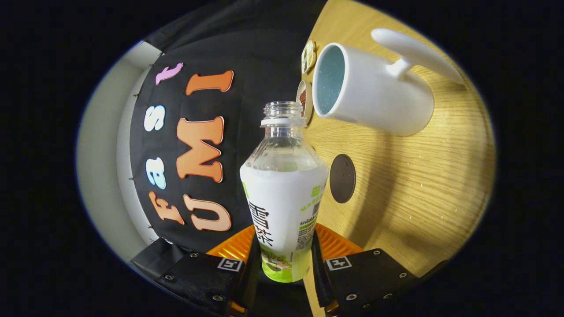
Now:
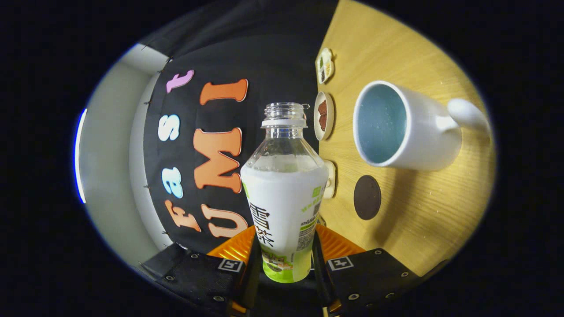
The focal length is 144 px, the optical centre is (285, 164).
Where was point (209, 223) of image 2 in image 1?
[192, 215]
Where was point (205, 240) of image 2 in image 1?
[189, 234]
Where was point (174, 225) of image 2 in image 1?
[158, 218]
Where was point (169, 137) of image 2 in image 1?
[154, 127]
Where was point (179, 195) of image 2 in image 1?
[162, 186]
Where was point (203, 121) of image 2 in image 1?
[187, 111]
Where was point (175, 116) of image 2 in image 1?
[161, 107]
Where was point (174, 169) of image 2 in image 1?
[158, 159]
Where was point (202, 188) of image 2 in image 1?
[184, 178]
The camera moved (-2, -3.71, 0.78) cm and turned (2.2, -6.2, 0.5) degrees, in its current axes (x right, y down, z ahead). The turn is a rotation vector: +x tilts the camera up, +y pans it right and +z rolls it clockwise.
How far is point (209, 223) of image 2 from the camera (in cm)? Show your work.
Match in image 1: (192, 215)
Lens distortion: too large to triangulate
Depth ≈ 75.4 cm
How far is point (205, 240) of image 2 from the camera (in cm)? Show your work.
Match in image 1: (189, 234)
Lens distortion: too large to triangulate
Depth ≈ 78.8 cm
